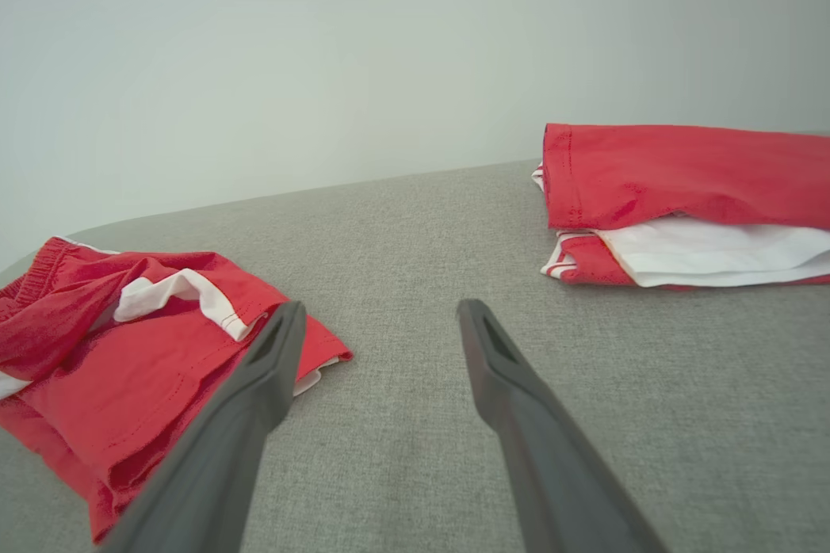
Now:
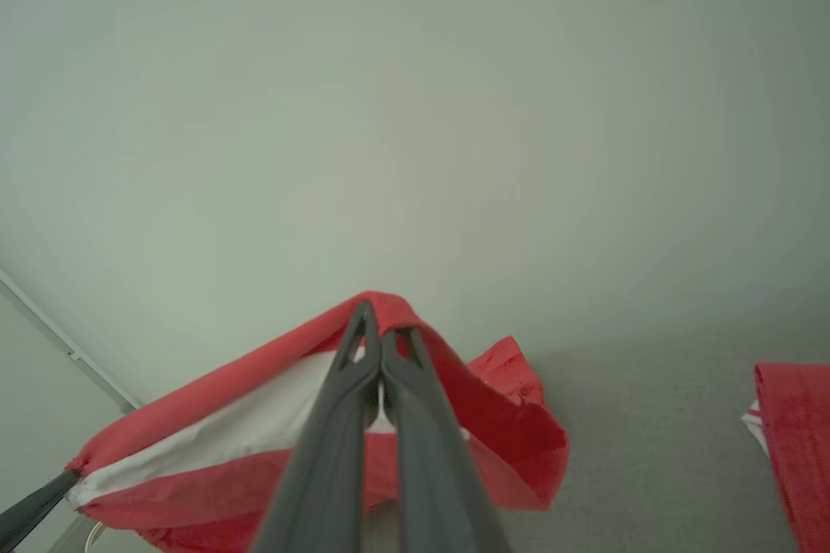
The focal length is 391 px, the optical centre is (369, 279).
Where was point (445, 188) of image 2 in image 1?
[338, 23]
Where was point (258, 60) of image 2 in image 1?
out of view
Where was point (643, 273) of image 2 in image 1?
[484, 132]
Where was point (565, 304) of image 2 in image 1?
[423, 160]
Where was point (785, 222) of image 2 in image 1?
[583, 91]
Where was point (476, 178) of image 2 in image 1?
[366, 18]
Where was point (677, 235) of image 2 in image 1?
[512, 97]
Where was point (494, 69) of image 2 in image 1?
out of view
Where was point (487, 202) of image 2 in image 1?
[373, 45]
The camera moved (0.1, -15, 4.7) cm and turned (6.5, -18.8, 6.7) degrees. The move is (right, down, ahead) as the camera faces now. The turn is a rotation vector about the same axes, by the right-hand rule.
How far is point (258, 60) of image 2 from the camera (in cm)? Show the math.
Match in image 1: out of view, so can't triangulate
Estimated depth ≈ 40.4 cm
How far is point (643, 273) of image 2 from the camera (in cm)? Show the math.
Match in image 1: (484, 132)
Lens distortion: small
With the camera's turn undone = (484, 132) rotated by (-6.5, 18.8, -6.7) degrees = (617, 140)
Parallax in y = 140 − 273 = -133 px
Pixels from centre = 140 − 279 = -139 px
Depth = (focal length × move down − pixels from centre × move ahead) ÷ parallax = (391 × (-15) − (-139) × 4.7) ÷ (-133) = (-5865 − (-653.3)) ÷ (-133) = -5211.7 ÷ (-133) = 39.2 cm
